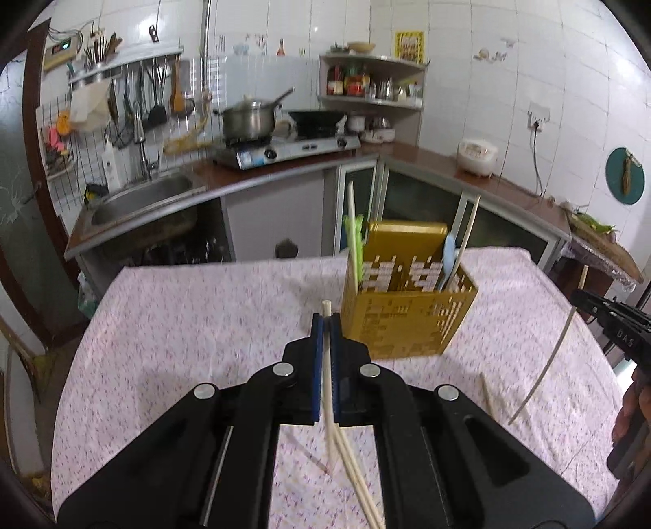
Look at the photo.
Question: Is the loose chopstick at pixel (488, 396) or is the table at pixel (204, 318) the farther one from the camera?
Answer: table

Question: How far does the camera sit from the yellow perforated utensil holder at pixel (406, 318), in centimeters? Number only.
Answer: 27

Question: Checking: how far is the loose chopstick at pixel (488, 396) from the yellow perforated utensil holder at pixel (406, 318), in centimeters? Number only.
Answer: 19

Question: The point at (396, 85) vs the point at (223, 146), which is nearer the lens?
Answer: point at (223, 146)

